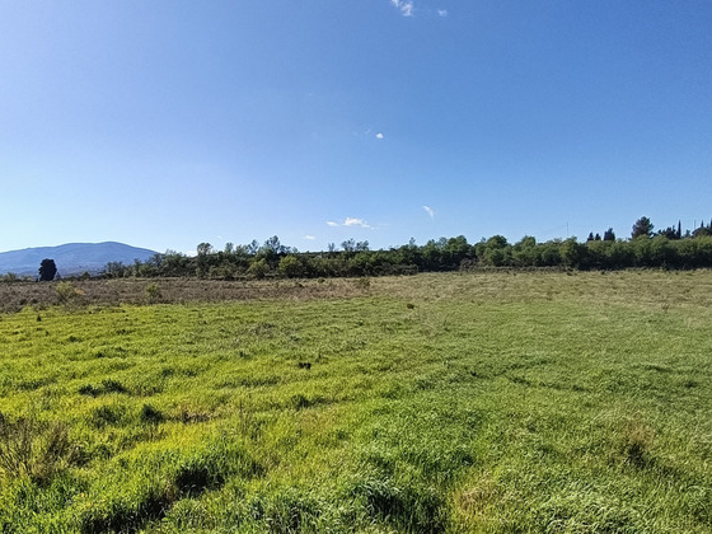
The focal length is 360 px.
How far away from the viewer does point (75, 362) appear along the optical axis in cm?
1116

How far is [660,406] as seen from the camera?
10.8 m

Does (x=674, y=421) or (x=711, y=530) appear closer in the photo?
(x=711, y=530)

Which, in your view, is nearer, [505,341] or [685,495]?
[685,495]

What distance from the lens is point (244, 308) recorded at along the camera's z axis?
2819 centimetres

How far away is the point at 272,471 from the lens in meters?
5.19

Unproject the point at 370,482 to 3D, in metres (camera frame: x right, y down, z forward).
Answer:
(0.15, 2.90, 4.91)

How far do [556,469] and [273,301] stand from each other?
2965cm

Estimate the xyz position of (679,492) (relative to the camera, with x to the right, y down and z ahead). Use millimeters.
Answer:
(4695, 3362, 6087)

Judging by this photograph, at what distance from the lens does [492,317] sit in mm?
25499

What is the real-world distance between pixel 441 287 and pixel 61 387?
148 ft

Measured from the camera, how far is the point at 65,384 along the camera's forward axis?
8.97m

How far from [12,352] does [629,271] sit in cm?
9707

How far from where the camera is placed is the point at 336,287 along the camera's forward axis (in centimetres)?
5045

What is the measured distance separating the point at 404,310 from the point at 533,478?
22335mm

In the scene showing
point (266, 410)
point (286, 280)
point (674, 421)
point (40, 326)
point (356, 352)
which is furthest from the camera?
point (286, 280)

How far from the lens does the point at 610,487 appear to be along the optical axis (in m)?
5.73

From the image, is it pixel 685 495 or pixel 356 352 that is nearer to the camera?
pixel 685 495

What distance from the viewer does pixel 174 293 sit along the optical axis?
134 feet

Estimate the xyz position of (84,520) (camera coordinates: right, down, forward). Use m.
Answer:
(-3.10, 2.90, 3.71)

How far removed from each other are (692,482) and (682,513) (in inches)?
51.7

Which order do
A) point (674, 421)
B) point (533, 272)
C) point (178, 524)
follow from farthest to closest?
point (533, 272) → point (674, 421) → point (178, 524)

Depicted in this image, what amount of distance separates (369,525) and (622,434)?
19.1 ft
